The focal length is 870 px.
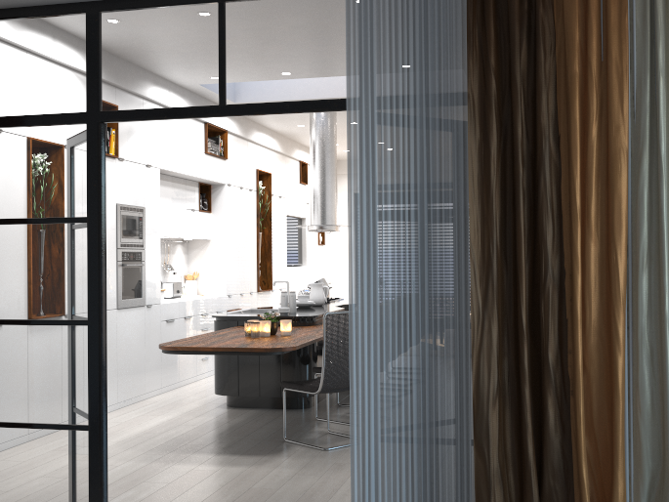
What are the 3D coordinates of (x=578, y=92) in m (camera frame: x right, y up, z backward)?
(0.98, 0.64, -3.46)

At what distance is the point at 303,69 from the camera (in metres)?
4.08

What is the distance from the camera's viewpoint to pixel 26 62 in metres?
4.41

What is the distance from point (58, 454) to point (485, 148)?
8.55 feet

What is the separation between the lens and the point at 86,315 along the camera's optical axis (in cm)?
432

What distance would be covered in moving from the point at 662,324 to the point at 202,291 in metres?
8.39

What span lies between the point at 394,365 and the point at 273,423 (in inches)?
155

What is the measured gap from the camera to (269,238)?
1295 cm

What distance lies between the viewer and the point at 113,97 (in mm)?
4297

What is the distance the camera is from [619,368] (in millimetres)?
3380

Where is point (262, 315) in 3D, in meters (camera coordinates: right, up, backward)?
(-0.59, -0.53, -7.03)

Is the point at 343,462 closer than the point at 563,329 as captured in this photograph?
No

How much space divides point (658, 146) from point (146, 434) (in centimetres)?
497

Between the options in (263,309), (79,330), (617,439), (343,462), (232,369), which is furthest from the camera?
(263,309)

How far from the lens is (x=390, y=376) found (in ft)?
12.1

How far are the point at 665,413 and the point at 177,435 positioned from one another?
4521 mm

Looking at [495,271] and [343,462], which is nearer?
[495,271]

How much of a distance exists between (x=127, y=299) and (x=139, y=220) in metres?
0.82

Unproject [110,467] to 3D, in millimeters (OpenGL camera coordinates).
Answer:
(-1526, -1476, -5915)

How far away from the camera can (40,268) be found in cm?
438

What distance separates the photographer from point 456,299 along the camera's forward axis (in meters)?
3.65

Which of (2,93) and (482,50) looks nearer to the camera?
(482,50)

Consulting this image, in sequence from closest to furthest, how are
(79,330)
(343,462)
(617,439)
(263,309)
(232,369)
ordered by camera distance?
1. (617,439)
2. (79,330)
3. (343,462)
4. (232,369)
5. (263,309)
